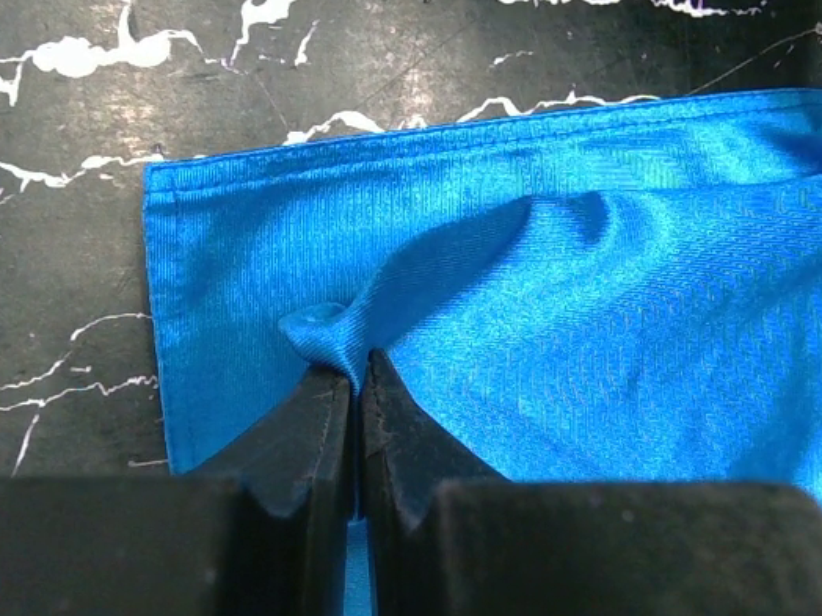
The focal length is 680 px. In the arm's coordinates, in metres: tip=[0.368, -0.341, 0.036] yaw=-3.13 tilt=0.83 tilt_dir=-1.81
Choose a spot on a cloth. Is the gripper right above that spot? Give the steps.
Cloth: at (680, 289)
Going straight down, the gripper lands at: (336, 342)
Offset right in the image ≈ 0.090 m
Offset up in the image ≈ 0.012 m
Image right, in the arm's axes = (cos(yaw), sin(yaw)) = (cos(-3.13), sin(-3.13)) = (-1.000, -0.012)
Image up, in the arm's axes = (-sin(yaw), cos(yaw)) = (0.012, -1.000)
Move = offset right × image right + offset up × image up = 0.090 × (-1.000, -0.012) + 0.012 × (0.012, -1.000) = (-0.090, -0.013) m
Target = tip + move = (0.368, -0.341) + (-0.090, -0.013) = (0.278, -0.354) m
Distance to move = √((-0.090)² + (-0.013)²) = 0.091 m
Lined up (within 0.02 m)? 0.091 ≥ 0.02, so no
